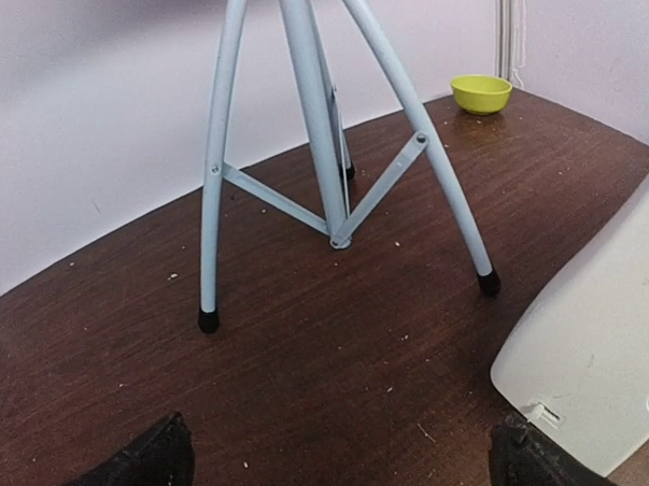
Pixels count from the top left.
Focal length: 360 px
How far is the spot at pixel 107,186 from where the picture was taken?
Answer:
0.485 m
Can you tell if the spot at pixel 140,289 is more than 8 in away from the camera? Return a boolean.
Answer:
true
